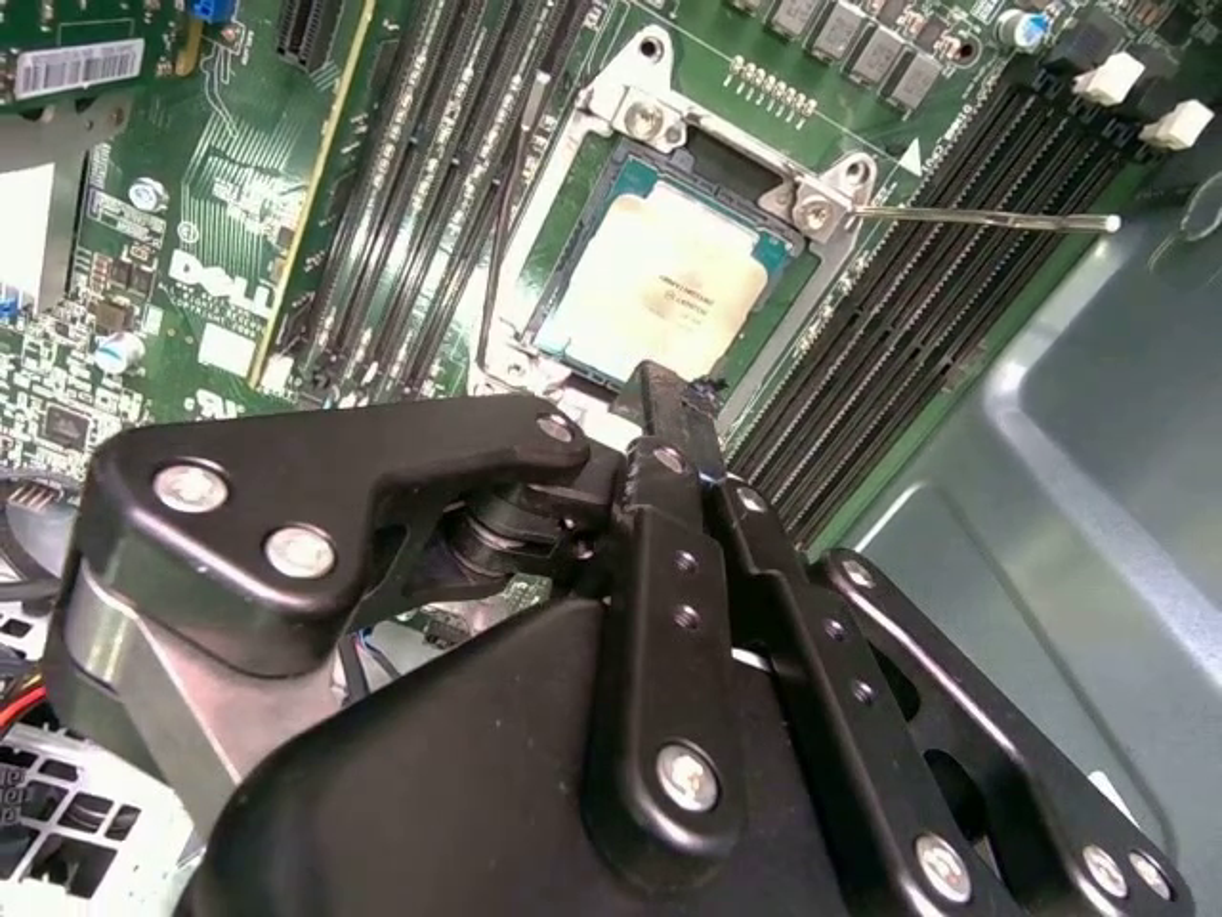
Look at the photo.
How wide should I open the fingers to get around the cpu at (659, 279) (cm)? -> About 4.4cm
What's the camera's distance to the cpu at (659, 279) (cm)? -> About 18.4cm
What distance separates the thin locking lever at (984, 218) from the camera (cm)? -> About 13.6cm
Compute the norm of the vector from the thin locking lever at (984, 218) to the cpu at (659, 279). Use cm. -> About 7.3cm
